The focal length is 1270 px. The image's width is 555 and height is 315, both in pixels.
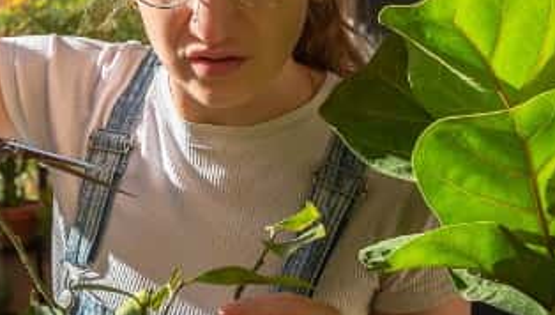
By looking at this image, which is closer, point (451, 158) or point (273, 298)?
point (451, 158)

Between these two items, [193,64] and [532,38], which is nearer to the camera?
[532,38]

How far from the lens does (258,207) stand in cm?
99

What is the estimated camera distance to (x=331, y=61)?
3.59 ft

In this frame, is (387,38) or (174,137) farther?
(174,137)

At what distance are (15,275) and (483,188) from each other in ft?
14.8

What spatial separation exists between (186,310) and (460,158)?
609 millimetres

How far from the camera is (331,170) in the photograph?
3.13 feet

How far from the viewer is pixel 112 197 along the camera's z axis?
972 mm

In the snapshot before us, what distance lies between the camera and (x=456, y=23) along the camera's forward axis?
1.20 ft

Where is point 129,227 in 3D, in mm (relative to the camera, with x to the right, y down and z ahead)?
(-115, 54, 994)

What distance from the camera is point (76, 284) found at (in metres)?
0.51

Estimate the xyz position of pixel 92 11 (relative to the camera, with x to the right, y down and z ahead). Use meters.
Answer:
(-0.21, -0.17, 1.45)

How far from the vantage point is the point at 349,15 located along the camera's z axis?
11.6 feet

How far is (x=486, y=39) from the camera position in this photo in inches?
14.7

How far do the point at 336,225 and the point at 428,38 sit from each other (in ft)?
1.85

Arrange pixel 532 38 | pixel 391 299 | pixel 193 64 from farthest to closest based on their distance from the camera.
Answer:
pixel 391 299 → pixel 193 64 → pixel 532 38

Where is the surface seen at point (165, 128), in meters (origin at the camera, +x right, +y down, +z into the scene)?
(-0.09, -0.02, 1.02)

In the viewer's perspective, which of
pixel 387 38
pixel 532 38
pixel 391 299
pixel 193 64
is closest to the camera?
pixel 532 38

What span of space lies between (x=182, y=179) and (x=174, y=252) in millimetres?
59

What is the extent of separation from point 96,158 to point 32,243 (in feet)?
11.5

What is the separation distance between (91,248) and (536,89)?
63 cm

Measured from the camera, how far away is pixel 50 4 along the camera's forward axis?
161 inches
